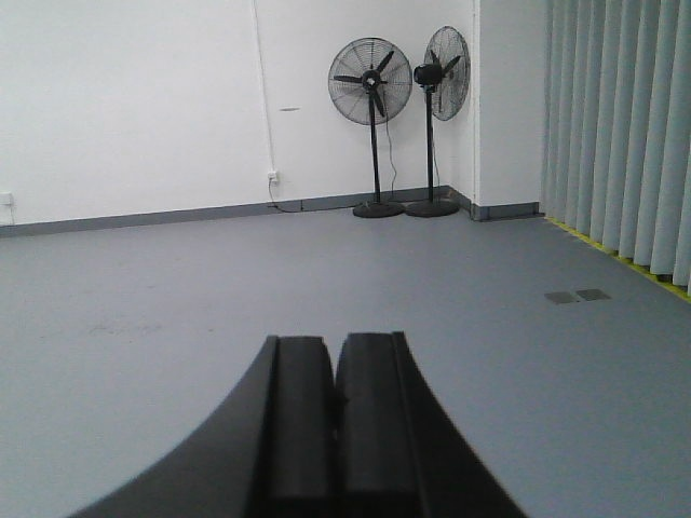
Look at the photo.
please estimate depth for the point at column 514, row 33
318 cm
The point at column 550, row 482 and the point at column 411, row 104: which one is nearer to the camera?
The point at column 550, row 482
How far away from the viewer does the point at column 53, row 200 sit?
409 cm
